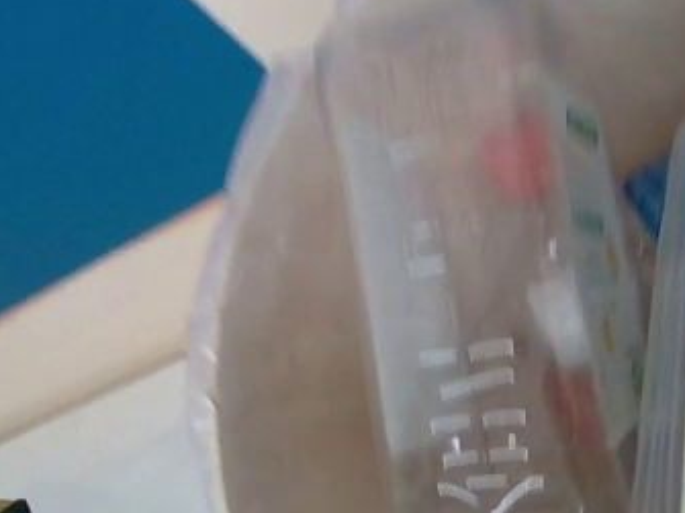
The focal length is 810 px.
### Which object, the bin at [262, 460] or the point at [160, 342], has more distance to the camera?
the point at [160, 342]

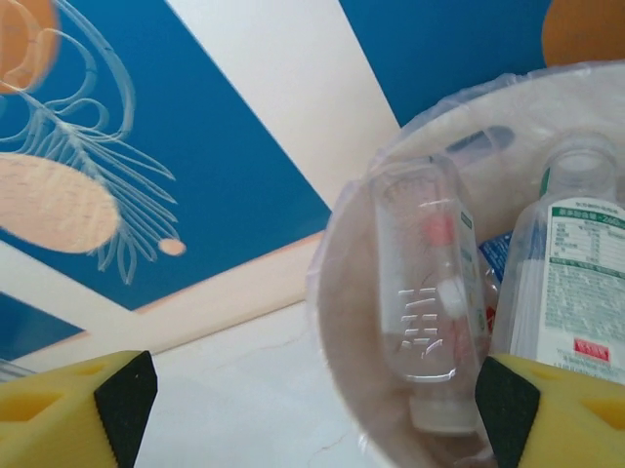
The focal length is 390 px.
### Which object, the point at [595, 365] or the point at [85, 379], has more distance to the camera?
the point at [595, 365]

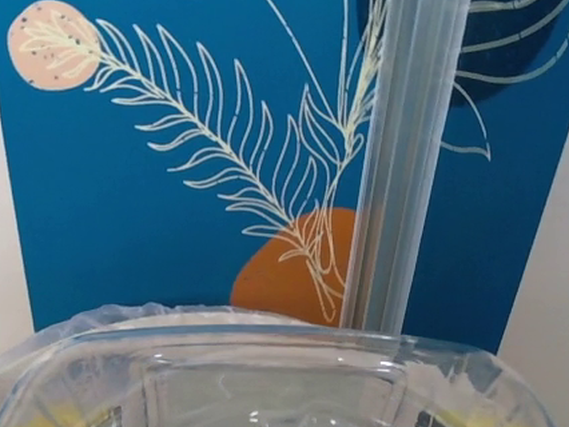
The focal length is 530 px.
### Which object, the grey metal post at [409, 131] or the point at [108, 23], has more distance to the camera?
the grey metal post at [409, 131]

